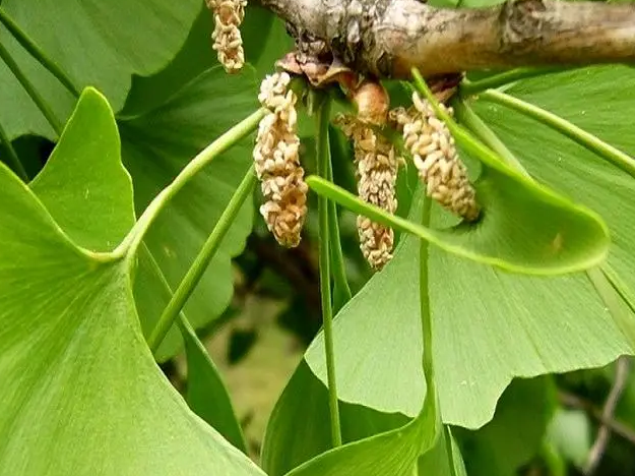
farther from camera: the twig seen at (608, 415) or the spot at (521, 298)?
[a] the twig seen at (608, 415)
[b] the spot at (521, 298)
a
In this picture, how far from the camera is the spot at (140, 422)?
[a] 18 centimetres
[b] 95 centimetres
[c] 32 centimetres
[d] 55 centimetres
a
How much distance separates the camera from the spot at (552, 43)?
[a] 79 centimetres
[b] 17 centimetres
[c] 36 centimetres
b
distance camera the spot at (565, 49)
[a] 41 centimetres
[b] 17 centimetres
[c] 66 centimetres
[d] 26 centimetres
b
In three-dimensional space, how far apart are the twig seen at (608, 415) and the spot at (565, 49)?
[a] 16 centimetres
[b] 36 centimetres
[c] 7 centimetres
b
